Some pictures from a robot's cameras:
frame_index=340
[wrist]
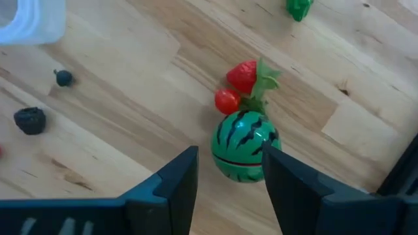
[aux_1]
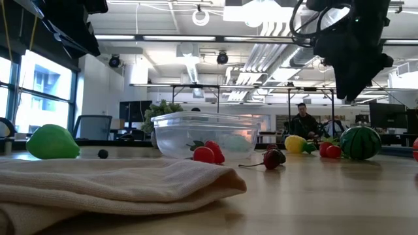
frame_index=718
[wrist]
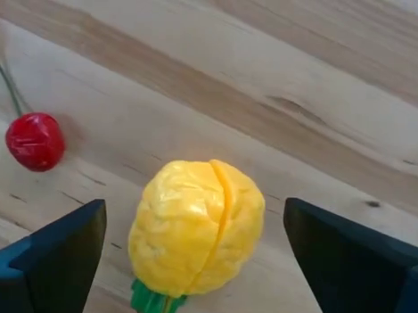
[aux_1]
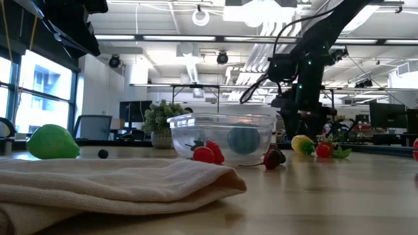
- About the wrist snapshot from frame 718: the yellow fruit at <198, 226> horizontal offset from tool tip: left by 0.2 centimetres
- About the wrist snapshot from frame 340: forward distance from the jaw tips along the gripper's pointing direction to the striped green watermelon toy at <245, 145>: 5.3 centimetres
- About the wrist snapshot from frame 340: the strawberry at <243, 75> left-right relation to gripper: right
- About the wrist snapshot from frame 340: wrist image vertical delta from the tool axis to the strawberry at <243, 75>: up by 2.5 centimetres
